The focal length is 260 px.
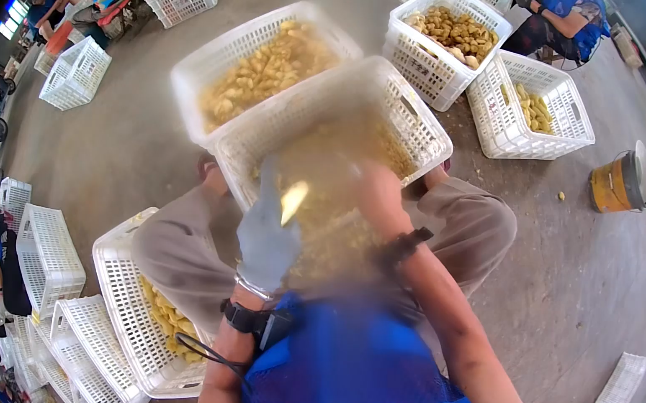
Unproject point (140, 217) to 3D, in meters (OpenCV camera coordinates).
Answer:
(-0.490, 0.032, 0.562)

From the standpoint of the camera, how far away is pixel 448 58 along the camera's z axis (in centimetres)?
66.2

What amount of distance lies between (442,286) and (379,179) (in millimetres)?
189

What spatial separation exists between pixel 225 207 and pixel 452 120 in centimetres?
88.4

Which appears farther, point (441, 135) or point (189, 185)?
point (189, 185)

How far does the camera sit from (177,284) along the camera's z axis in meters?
0.414

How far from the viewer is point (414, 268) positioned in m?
0.364

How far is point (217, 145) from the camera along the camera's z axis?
57.9 cm

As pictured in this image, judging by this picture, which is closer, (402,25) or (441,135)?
(441,135)

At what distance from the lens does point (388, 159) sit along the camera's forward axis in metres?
0.904

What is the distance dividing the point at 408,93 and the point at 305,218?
49.9 centimetres

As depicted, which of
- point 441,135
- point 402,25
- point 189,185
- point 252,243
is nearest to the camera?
point 252,243

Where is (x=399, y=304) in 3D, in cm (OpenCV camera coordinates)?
(13.1, 17.8, 40.6)

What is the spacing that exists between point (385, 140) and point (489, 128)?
427 mm

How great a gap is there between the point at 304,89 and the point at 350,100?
214 millimetres

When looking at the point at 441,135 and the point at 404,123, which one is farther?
the point at 404,123

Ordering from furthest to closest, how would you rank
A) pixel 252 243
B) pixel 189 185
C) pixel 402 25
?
pixel 189 185 → pixel 402 25 → pixel 252 243

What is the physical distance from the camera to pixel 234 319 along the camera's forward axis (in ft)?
0.997

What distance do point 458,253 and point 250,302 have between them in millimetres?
348

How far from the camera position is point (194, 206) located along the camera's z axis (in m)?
0.593

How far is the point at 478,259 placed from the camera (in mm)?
382

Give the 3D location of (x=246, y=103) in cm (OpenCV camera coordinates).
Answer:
(-24.9, -31.7, 76.5)

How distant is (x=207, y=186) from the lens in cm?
70.4
